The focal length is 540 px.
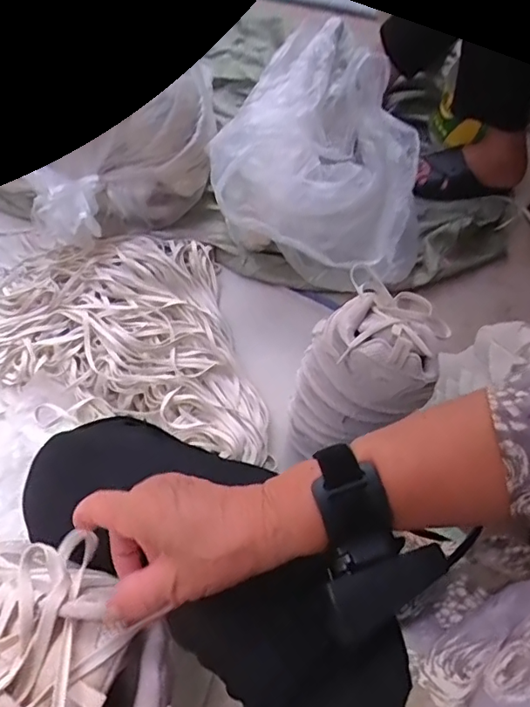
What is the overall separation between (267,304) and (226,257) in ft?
0.390

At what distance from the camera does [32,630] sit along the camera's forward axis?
312 mm

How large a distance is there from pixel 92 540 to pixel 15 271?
2.418 ft

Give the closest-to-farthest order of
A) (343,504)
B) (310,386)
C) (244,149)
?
(343,504) → (310,386) → (244,149)

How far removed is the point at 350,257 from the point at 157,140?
0.376m

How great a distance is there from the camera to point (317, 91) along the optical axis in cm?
91.9

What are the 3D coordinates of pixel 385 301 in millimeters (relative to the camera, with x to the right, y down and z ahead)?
(144, -62, 642)

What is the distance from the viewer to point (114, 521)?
11.90 inches

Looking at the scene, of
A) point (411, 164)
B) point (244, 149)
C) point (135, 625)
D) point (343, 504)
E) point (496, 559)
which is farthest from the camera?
point (411, 164)

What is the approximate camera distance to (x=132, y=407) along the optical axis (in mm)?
830

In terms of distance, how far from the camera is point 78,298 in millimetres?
885

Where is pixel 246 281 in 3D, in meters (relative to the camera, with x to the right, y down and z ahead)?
(-0.034, -0.131, 0.977)

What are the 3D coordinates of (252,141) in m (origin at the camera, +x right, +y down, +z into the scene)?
(-0.020, -0.330, 0.840)

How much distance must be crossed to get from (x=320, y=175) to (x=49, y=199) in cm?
43.2

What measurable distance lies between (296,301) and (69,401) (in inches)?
16.43

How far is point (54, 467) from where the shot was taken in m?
0.416

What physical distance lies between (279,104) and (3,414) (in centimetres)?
68.3

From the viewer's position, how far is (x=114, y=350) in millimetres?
819

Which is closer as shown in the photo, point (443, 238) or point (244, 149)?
point (244, 149)

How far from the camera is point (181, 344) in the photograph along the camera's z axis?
87.6cm

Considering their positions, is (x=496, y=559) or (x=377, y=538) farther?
(x=496, y=559)

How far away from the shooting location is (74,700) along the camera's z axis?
0.997ft

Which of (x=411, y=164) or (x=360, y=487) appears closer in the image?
(x=360, y=487)
